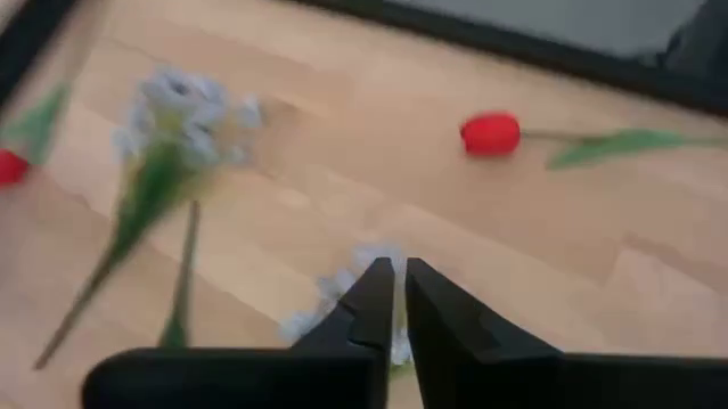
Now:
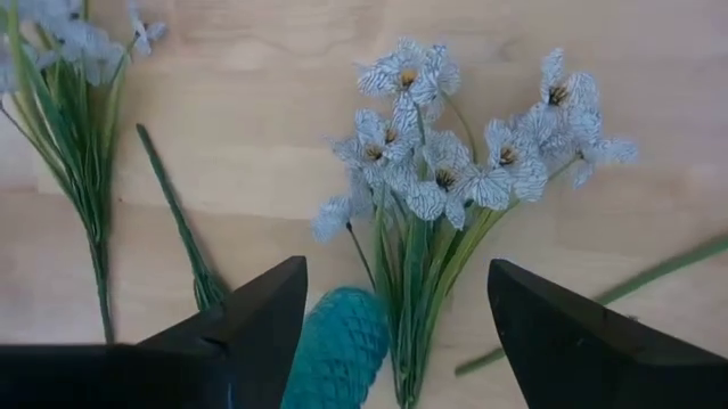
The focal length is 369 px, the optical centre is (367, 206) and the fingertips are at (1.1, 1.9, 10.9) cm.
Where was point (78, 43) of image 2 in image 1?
[196, 143]
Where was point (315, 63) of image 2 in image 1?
[331, 224]
